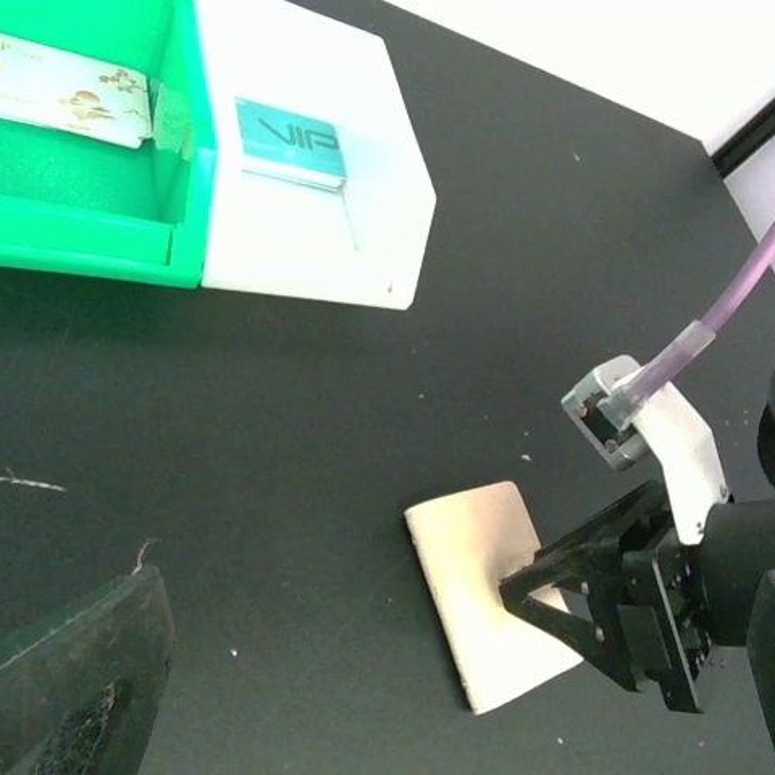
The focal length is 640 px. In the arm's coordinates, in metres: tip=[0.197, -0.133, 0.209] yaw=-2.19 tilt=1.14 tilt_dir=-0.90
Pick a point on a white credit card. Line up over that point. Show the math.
White credit card: at (13, 79)
Where the gripper would land: (181, 741)
Offset right in the picture ≈ -0.165 m
Offset up in the picture ≈ 0.294 m
Picture right, in the arm's axes = (cos(yaw), sin(yaw)) = (cos(-2.19), sin(-2.19)) = (-0.580, -0.814)
Picture up, in the arm's axes = (-sin(yaw), cos(yaw)) = (0.814, -0.580)
Move = offset right × picture right + offset up × picture up = -0.165 × (-0.580, -0.814) + 0.294 × (0.814, -0.580) = (0.335, -0.036) m
Goal = tip + move = (0.197, -0.133) + (0.335, -0.036) = (0.532, -0.169) m
Distance to move = √(0.335² + (-0.036)²) = 0.337 m
Lined up before moving (within 0.02 m)? 0.337 ≥ 0.02, so no
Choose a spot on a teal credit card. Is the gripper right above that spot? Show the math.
Teal credit card: at (289, 146)
Where the gripper would land: (181, 741)
Offset right in the picture ≈ -0.023 m (measured in the arm's xy plane; from this camera angle, the point appears right of the landing spot)
Offset up in the picture ≈ 0.341 m
Picture right, in the arm's axes = (cos(yaw), sin(yaw)) = (cos(-2.19), sin(-2.19)) = (-0.580, -0.814)
Picture up, in the arm's axes = (-sin(yaw), cos(yaw)) = (0.814, -0.580)
Move = offset right × picture right + offset up × picture up = -0.023 × (-0.580, -0.814) + 0.341 × (0.814, -0.580) = (0.291, -0.179) m
Goal = tip + move = (0.197, -0.133) + (0.291, -0.179) = (0.488, -0.312) m
Distance to move = √(0.291² + (-0.179)²) = 0.342 m
Lined up (within 0.02 m)? 0.342 ≥ 0.02, so no
